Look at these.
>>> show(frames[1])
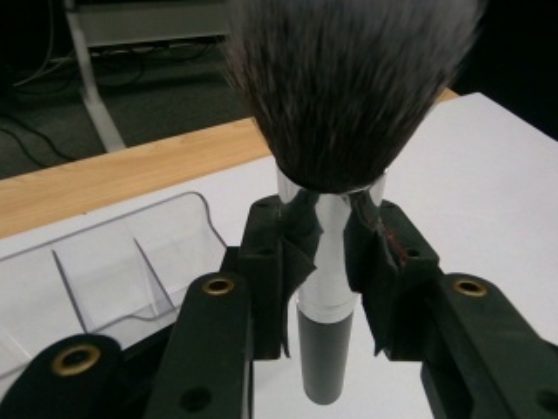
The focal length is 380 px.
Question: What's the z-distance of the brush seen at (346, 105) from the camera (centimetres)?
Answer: 6.1

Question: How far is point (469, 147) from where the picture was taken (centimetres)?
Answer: 49.0

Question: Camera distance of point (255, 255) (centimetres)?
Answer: 7.7

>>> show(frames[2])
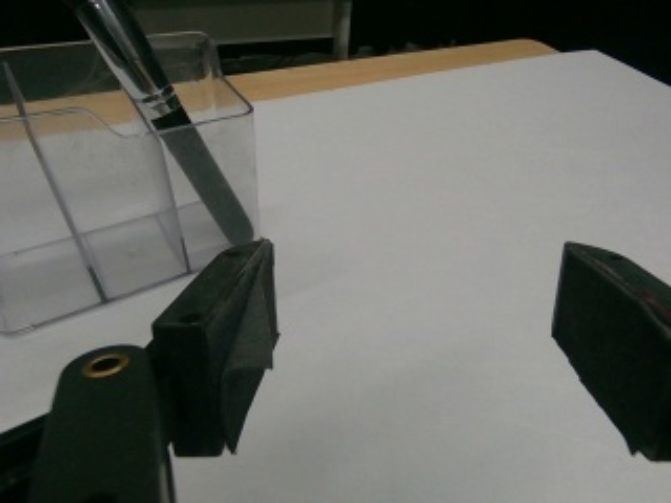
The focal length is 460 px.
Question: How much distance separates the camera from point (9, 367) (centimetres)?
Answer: 20.6

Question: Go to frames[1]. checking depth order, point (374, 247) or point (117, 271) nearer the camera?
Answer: point (374, 247)

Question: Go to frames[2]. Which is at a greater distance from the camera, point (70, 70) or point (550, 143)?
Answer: point (550, 143)

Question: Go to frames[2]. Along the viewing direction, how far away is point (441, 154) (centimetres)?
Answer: 35.9

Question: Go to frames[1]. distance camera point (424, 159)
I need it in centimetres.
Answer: 45.9

